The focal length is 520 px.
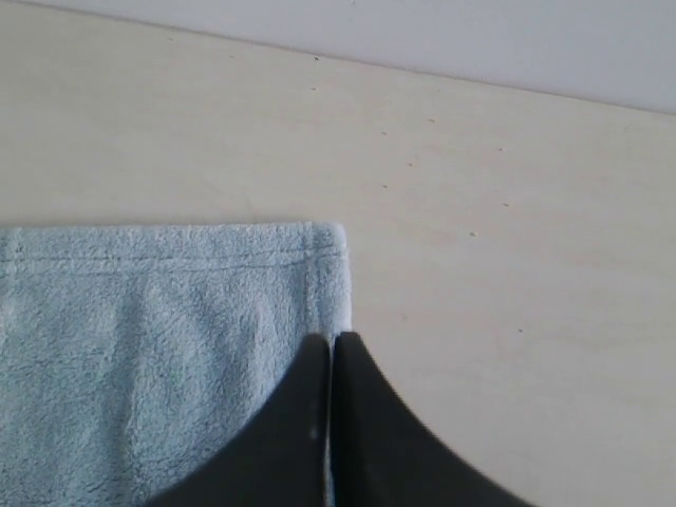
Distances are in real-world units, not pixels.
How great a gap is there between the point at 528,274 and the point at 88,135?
0.790 ft

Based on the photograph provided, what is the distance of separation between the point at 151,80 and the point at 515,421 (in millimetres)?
258

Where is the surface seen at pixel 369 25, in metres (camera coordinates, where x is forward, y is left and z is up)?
(0.298, -0.019, 0.117)

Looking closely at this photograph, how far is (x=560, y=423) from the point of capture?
245 millimetres

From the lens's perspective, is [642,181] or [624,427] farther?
[642,181]

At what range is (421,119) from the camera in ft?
1.01

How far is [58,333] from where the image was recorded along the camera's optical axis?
22.7 centimetres

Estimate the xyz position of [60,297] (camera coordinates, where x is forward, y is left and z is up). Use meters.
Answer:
(0.234, 0.123, -0.029)

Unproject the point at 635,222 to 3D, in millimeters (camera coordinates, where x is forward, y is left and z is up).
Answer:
(299, -170, 5)

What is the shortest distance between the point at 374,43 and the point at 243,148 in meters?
0.10

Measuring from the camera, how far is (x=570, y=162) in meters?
0.31

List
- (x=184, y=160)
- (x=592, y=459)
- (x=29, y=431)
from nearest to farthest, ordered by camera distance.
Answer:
(x=29, y=431) → (x=592, y=459) → (x=184, y=160)

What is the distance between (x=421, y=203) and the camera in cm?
28.4

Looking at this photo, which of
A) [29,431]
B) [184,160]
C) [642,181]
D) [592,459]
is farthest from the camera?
[642,181]

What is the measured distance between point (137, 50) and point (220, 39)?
0.154 feet

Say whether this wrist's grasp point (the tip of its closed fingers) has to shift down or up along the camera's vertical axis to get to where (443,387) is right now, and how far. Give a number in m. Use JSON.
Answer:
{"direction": "down", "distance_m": 0.041}

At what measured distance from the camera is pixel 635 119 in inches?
13.10

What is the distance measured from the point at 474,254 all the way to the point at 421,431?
20.8 cm

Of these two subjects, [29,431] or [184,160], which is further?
[184,160]

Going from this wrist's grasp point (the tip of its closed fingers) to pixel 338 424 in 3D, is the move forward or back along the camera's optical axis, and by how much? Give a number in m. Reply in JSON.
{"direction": "back", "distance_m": 0.023}

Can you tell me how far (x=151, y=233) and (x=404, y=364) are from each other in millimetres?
136

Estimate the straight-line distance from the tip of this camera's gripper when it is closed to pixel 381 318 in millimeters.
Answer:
135

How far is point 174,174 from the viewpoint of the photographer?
270 millimetres

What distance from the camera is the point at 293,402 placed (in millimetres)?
85

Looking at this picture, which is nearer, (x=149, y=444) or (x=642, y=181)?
(x=149, y=444)

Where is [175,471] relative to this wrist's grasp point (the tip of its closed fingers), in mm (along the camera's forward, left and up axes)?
(89, 63, -64)

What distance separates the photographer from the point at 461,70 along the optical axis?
0.33 metres
